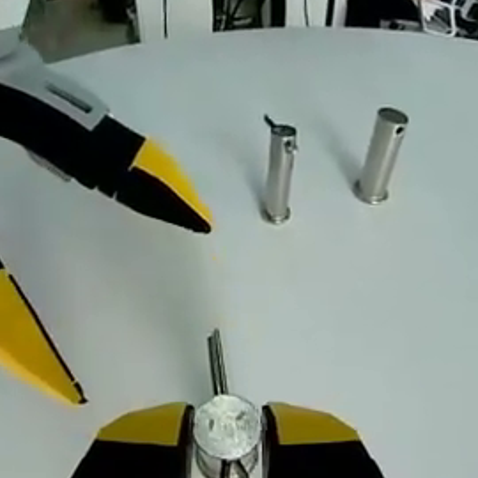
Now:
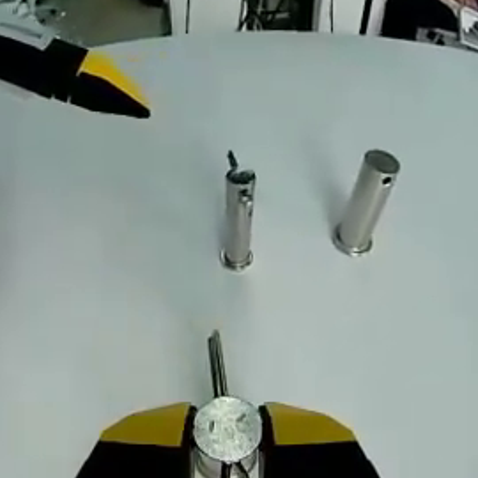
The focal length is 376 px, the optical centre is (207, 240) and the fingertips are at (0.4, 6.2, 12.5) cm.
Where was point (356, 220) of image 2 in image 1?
[373, 171]
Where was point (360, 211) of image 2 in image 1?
[376, 162]
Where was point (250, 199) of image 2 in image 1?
[294, 149]
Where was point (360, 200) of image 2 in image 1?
[375, 152]
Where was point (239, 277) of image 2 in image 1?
[276, 232]
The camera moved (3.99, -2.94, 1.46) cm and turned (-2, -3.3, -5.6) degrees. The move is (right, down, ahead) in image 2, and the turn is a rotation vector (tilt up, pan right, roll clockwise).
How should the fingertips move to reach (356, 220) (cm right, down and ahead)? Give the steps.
Match in image 1: (373, 171)
Lens distortion: too large to triangulate
Depth by eye ~ 19.6 cm
Right of the camera ~ 8.2 cm
Down from the camera ~ -1.1 cm
Offset = (right, down, depth) - fingertips = (8.2, -1.1, 19.6) - (0.4, 6.2, 12.5) = (7.8, -7.3, 7.1) cm
Between the fingers? no
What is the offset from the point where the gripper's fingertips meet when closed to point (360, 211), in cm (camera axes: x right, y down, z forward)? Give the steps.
Match in image 1: (376, 162)
Lens distortion: too large to triangulate
Depth by eye ~ 19.0 cm
Right of the camera ~ 8.2 cm
Down from the camera ~ -1.6 cm
Offset = (right, down, depth) - fingertips = (8.2, -1.6, 19.0) - (0.4, 6.2, 12.5) = (7.8, -7.8, 6.5) cm
Between the fingers? no
